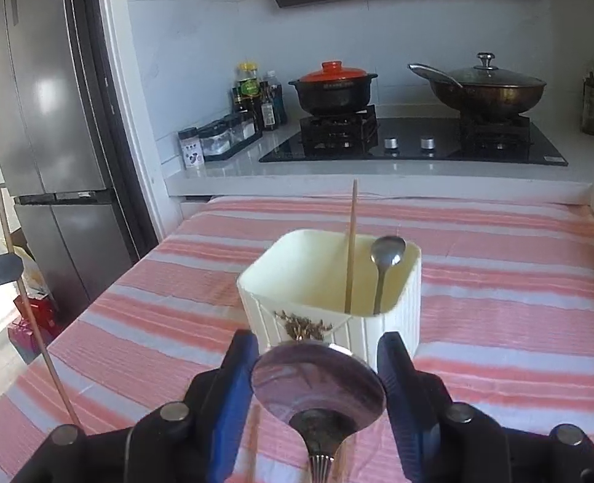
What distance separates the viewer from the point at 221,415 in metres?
0.075

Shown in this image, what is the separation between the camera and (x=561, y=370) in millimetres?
319

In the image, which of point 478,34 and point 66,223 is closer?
point 478,34

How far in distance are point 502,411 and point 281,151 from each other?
2.740 feet

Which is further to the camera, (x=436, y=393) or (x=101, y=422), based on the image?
(x=101, y=422)

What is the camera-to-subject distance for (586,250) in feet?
1.583

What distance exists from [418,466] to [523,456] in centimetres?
2.3

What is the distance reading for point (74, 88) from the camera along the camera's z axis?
865 mm

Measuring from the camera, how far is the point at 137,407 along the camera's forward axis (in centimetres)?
38.6

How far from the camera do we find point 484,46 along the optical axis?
3.228 ft

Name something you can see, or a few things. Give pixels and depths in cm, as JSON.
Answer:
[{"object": "tablecloth", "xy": [538, 368], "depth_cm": 33.2}, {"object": "utensil holder", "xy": [323, 282], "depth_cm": 42.8}]

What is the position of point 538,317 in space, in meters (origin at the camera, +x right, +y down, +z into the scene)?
(0.299, 0.096, 0.393)

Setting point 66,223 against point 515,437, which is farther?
point 66,223

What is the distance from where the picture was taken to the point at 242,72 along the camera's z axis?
1.234 m

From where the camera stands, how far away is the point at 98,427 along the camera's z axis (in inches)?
14.22

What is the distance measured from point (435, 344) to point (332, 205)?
42.6 cm

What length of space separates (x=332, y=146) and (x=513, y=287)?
634 millimetres

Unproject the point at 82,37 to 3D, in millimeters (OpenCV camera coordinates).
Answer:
(-553, -513, 747)
